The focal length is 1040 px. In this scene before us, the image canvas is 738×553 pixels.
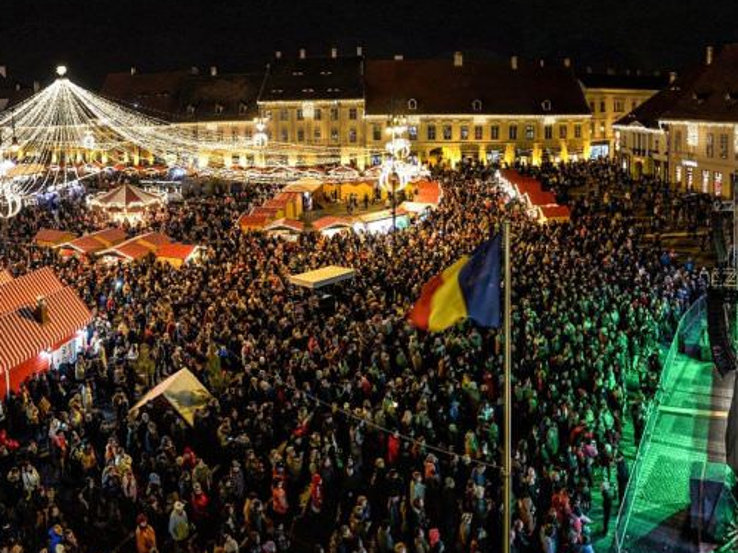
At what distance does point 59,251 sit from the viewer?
106 ft

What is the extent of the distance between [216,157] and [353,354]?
5536 cm

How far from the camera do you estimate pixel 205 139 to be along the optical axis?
7523 cm

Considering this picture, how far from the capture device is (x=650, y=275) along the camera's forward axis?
2560cm

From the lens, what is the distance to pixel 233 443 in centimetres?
1487

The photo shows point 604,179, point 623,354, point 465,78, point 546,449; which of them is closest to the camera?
point 546,449

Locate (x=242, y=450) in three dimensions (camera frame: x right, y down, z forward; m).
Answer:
(-1.80, 2.48, 14.79)

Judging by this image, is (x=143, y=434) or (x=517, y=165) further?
(x=517, y=165)

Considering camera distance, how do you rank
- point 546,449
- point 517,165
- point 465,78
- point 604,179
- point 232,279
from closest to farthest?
point 546,449 < point 232,279 < point 604,179 < point 517,165 < point 465,78

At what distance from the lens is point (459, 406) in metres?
16.1

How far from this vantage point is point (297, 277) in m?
25.5

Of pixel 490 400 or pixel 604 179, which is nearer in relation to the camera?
pixel 490 400

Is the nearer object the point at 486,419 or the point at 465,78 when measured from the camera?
the point at 486,419

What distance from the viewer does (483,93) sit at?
70593mm

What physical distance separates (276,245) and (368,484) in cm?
1801

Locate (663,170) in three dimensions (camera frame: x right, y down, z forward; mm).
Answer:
(15054, -5434, 53359)

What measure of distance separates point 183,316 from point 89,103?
21892mm

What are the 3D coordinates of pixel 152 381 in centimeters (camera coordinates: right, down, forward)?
(-403, 195, 1931)

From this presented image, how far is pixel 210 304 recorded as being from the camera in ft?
78.1

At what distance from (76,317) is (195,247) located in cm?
910

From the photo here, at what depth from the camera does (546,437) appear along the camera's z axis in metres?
14.4

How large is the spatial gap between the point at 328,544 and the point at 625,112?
2802 inches

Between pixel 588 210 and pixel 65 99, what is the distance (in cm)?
2276
